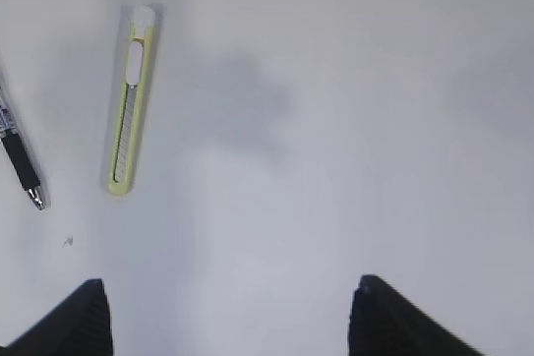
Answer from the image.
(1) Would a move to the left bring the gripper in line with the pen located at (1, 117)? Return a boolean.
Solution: true
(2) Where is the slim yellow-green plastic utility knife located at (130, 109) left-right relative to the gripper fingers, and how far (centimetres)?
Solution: left 6.1 centimetres
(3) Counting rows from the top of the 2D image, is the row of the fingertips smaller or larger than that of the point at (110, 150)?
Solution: larger
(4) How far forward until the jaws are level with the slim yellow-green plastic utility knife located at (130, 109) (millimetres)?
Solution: 221 millimetres
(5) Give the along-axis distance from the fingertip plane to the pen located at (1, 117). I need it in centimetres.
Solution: 21.7 centimetres
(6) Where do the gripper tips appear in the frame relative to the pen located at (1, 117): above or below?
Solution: below
